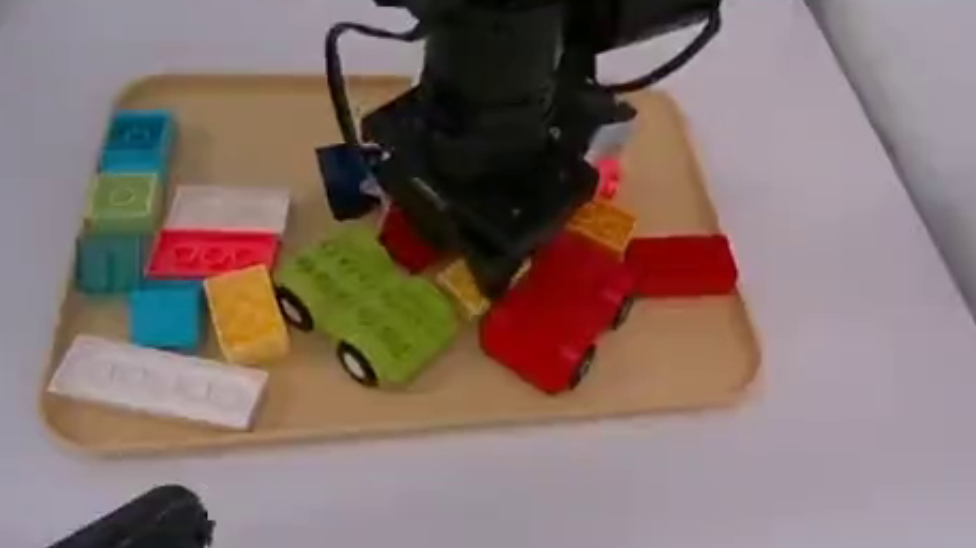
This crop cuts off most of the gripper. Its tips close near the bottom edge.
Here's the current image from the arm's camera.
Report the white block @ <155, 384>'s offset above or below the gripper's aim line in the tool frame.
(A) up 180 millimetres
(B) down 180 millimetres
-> (B)
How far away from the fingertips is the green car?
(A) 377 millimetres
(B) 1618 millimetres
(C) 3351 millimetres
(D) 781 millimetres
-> (A)
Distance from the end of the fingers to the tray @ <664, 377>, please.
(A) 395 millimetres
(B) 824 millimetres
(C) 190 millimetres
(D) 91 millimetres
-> (A)
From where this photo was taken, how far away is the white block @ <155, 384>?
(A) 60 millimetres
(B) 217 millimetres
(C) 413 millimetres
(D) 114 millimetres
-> (C)
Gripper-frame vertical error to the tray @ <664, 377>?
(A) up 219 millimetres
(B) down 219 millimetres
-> (B)
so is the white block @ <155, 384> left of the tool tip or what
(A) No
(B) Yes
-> (B)
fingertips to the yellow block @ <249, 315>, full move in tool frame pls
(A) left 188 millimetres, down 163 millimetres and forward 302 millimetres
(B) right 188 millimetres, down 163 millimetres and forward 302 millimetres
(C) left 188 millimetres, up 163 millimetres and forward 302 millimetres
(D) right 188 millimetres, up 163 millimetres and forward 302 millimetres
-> (A)
